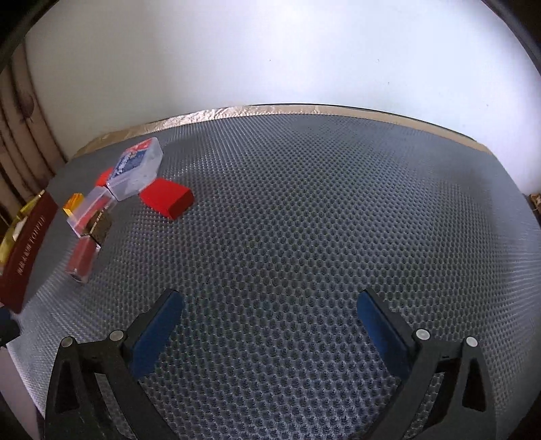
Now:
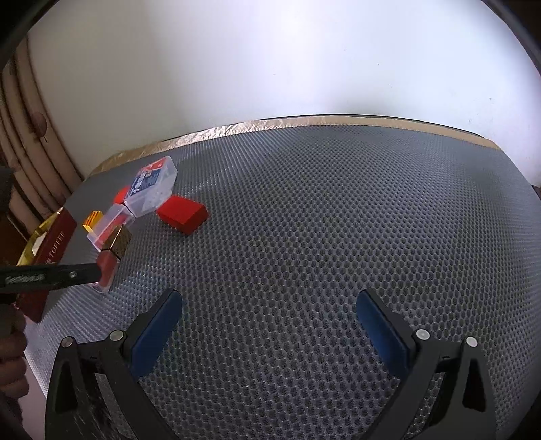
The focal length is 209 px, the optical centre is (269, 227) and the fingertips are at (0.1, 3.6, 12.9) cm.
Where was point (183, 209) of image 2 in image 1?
[168, 193]
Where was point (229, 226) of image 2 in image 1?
[217, 212]
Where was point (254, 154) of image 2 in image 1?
[244, 139]
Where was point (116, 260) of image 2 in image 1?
[96, 247]
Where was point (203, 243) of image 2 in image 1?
[189, 229]
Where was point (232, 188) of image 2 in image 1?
[220, 173]
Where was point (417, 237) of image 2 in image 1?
[412, 233]
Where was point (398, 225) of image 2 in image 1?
[394, 220]
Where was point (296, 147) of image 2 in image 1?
[289, 134]
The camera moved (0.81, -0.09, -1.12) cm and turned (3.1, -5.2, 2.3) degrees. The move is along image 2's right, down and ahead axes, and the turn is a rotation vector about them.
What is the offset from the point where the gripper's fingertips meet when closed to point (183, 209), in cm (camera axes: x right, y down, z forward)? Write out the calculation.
In image 1: (168, 193)
Lens distortion: small
Corrected for the turn = (168, 193) rotated by (-3.1, 5.2, -2.3) degrees = (190, 209)
Parallax in x = 190 - 183 = 7 px, too small to triangulate
Depth by eye ~ 20.7 cm
Right of the camera ~ -9.0 cm
Down from the camera ~ -1.9 cm
From the fingertips = (right, down, depth) - fingertips = (-9.0, -1.9, 20.7) - (0.1, 3.6, 12.9) = (-9.1, -5.5, 7.8) cm
If I closed now, would that point be between the fingertips? no
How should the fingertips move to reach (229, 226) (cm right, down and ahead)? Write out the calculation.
In image 1: (217, 212)
Lens distortion: small
Corrected for the turn = (217, 212) rotated by (-3.1, 5.2, -2.3) degrees = (237, 225)
Parallax in x = 237 - 229 = 8 px, too small to triangulate
Depth by eye ~ 20.6 cm
Right of the camera = (x - centre x) * depth / focal length = (229 - 269) * 20.6 / 209 = -3.9 cm
Down from the camera = (y - centre y) * depth / focal length = (226 - 227) * 20.6 / 209 = -0.1 cm
From the fingertips = (right, down, depth) - fingertips = (-3.9, -0.1, 20.6) - (0.1, 3.6, 12.9) = (-4.0, -3.7, 7.7) cm
If I closed now, would that point be between the fingertips? no
